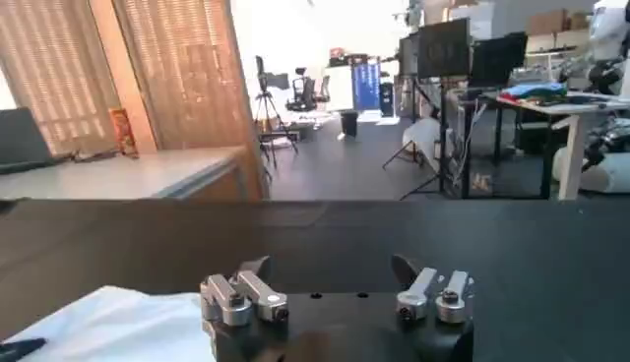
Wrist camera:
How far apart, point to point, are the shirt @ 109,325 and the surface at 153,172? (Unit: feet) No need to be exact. 3 ft
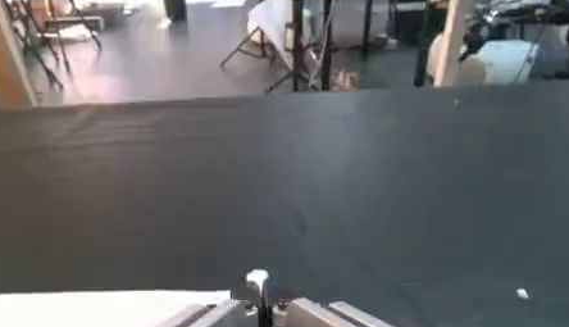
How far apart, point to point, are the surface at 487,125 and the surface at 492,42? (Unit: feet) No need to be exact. 9 ft
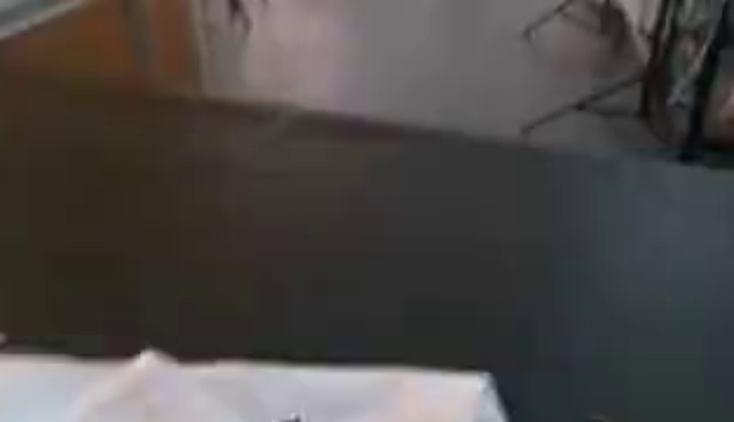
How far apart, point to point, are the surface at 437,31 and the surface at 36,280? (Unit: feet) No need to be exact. 11 ft
